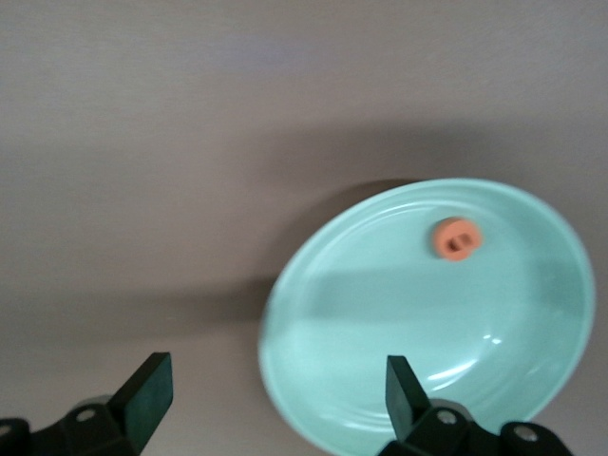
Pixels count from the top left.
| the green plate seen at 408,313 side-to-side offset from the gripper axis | Right: 0.076 metres. |
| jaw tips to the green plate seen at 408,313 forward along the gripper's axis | 0.069 metres. |
